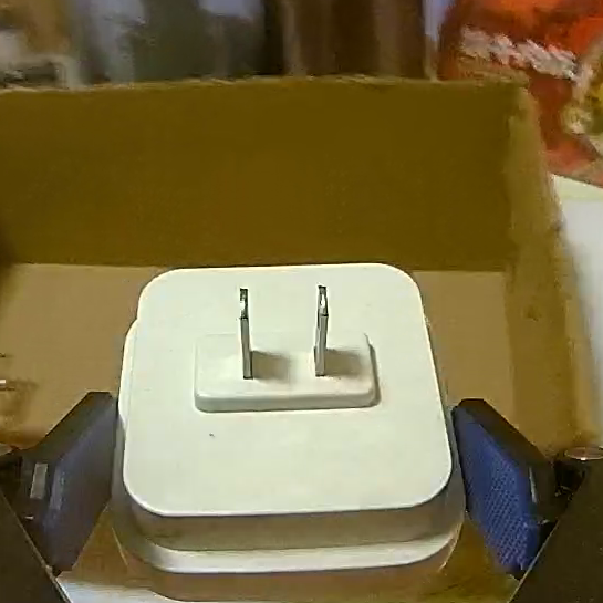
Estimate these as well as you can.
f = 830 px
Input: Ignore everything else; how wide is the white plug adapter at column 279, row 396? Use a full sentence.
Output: A grasp on the white plug adapter at column 279, row 396 requires a jaw opening of about 4.9 cm.
